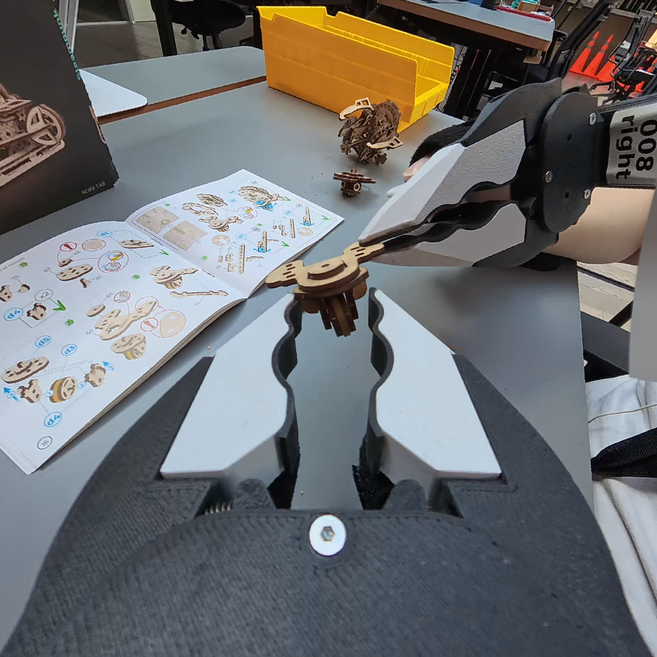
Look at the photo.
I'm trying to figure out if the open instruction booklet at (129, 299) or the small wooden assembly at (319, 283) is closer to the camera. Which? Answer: The small wooden assembly sits closer.
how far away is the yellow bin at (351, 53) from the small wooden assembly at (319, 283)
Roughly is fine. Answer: That's roughly 0.52 m.
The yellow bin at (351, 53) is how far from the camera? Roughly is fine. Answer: 0.45 m from the camera.
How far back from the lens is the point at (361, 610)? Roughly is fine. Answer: Roughly 0.04 m from the viewpoint.
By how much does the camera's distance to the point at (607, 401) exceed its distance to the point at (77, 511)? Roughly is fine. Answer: About 0.21 m.
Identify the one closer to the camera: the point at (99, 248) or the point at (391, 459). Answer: The closer one is the point at (391, 459).
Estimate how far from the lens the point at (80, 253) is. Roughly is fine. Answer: It's roughly 0.23 m from the lens.
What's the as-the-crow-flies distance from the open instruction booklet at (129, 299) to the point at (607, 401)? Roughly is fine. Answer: Around 0.40 m, point to point.
